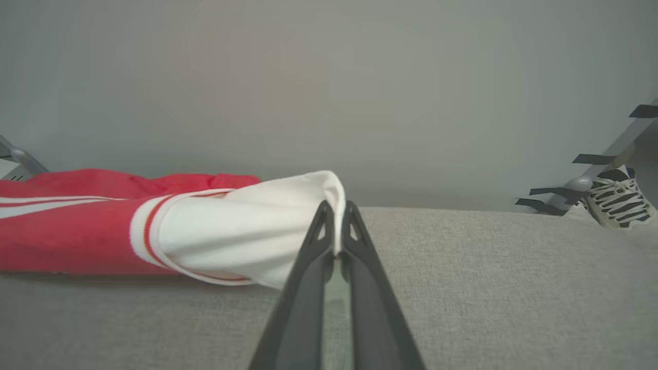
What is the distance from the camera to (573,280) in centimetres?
18.5

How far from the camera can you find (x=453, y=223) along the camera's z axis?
0.760 feet

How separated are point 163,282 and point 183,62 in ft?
0.900

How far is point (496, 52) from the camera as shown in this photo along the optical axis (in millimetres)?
277

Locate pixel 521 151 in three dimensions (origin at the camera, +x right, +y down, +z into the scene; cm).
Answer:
(29.6, -4.9, 37.9)

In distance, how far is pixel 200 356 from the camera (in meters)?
0.152

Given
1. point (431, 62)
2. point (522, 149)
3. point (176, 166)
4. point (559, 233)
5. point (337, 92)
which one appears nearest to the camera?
point (559, 233)

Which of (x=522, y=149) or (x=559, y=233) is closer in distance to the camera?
(x=559, y=233)

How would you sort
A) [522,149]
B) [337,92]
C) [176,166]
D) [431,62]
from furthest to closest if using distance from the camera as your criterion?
[176,166]
[522,149]
[337,92]
[431,62]

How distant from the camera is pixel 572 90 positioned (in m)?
0.300

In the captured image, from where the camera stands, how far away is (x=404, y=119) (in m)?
0.354

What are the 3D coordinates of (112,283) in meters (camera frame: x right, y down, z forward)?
(-0.164, 0.076, 0.185)

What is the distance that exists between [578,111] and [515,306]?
1.013 ft

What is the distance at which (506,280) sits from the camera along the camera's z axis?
0.610 ft

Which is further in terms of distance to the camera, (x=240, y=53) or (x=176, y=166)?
(x=176, y=166)

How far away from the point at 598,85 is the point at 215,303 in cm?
47.3

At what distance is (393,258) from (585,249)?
0.170m

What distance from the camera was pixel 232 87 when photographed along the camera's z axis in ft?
1.119

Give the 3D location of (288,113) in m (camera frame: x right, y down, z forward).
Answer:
(-0.058, -0.102, 0.365)

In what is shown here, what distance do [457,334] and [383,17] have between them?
0.293m

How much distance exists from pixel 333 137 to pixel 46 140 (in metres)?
0.562

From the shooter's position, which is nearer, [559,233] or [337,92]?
[559,233]

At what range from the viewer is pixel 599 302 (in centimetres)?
17.3
